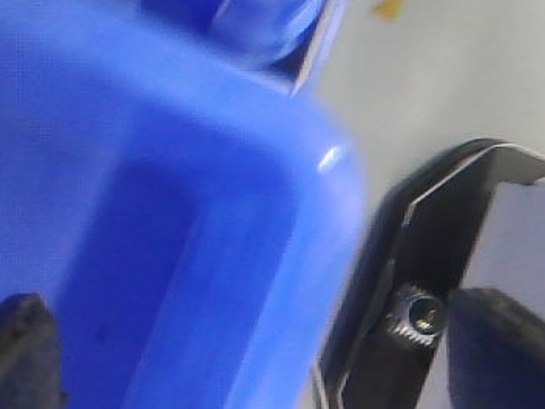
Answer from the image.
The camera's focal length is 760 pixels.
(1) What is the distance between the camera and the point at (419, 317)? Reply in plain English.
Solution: It's roughly 94.7 cm from the lens.
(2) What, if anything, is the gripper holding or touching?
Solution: Nothing appears to be held.
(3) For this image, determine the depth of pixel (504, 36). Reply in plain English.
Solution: 115.4 cm, roughly.
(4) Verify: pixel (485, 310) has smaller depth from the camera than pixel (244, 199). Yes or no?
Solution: Yes
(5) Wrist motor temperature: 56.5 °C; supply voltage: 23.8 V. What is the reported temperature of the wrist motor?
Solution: 56.5 °C
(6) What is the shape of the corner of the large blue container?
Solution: The corner is smoothly rounded.
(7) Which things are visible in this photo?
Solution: A large blue plastic container, part of another blue object, a black object with a small ridged metallic part, a small yellowish item on a pale surface, and dark gripper fingertips are visible.
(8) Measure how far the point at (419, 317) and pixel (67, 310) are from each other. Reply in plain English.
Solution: Estimated: 69.7 cm.
